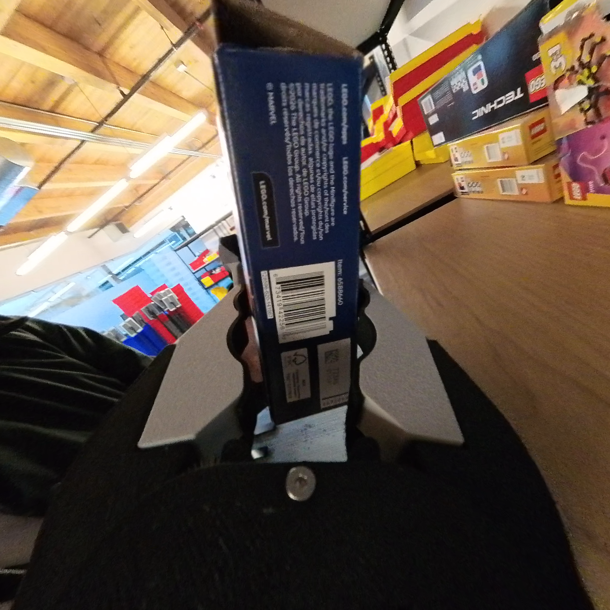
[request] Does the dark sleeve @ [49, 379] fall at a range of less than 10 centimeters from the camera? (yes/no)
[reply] no
